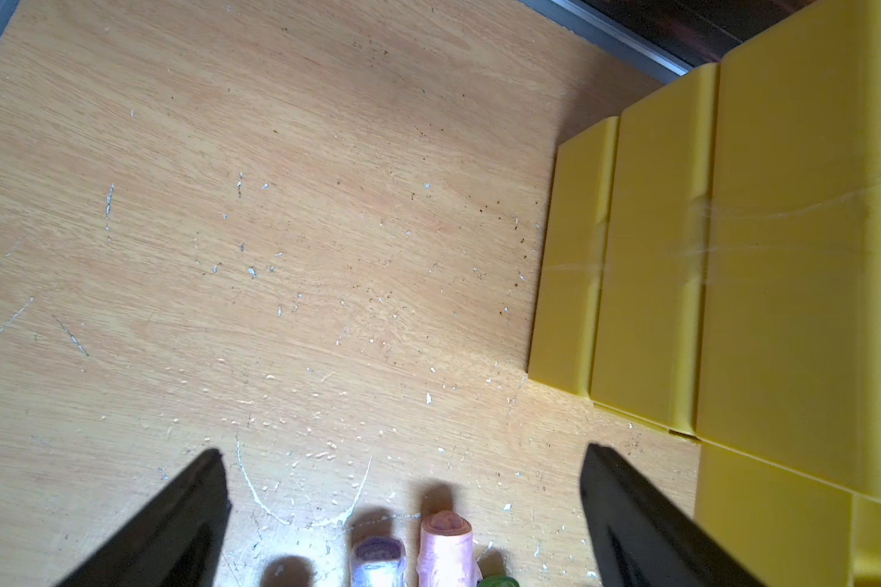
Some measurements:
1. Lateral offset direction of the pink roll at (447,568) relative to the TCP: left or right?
right
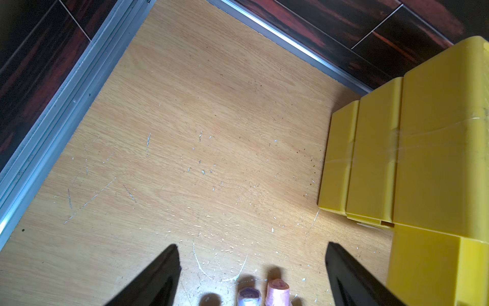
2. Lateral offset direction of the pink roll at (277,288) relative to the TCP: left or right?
right
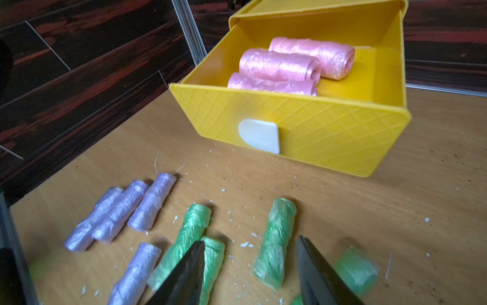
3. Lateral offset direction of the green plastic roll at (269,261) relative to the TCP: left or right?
right
